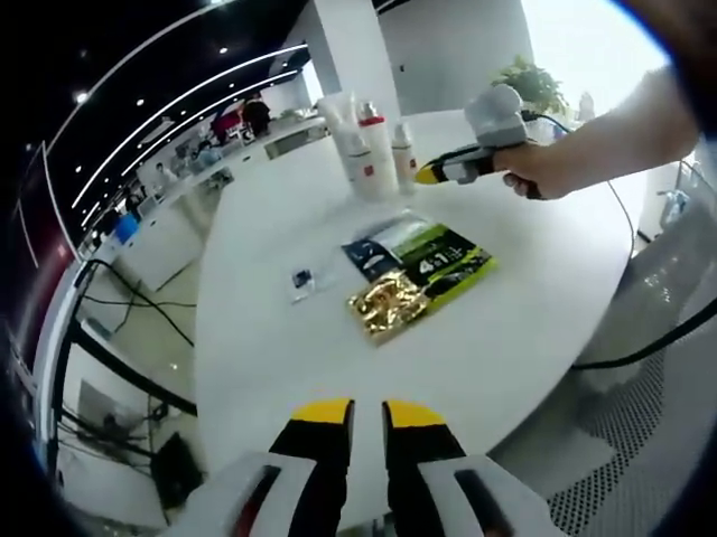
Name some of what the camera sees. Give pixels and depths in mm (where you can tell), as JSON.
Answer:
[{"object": "gold foil sachet", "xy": [388, 300], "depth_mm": 216}, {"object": "small bottle", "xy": [406, 144], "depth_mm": 294}, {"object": "red band", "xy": [372, 120]}, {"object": "tall tube", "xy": [342, 118], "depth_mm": 283}, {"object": "dark label", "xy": [379, 247], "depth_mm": 272}]

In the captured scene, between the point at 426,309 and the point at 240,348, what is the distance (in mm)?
195

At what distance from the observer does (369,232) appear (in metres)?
0.30

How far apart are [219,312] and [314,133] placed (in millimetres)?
2988

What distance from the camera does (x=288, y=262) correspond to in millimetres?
300

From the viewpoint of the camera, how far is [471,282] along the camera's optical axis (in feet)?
0.69

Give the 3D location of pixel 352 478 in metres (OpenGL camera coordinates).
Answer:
(-0.012, -0.129, -0.126)

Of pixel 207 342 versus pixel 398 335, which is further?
pixel 207 342

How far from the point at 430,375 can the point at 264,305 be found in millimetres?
196

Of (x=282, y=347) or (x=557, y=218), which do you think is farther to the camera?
(x=557, y=218)

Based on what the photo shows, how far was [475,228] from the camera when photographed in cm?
26.5

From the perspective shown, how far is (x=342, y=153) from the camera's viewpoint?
317mm

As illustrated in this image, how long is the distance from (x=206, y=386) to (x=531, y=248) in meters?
0.40

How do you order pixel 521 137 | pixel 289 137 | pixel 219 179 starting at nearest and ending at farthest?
pixel 521 137
pixel 289 137
pixel 219 179

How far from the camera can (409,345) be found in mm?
188

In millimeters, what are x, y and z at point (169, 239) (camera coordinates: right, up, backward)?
(-2144, 549, -1814)

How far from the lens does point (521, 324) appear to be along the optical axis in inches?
6.77

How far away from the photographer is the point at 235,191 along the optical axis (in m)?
0.68
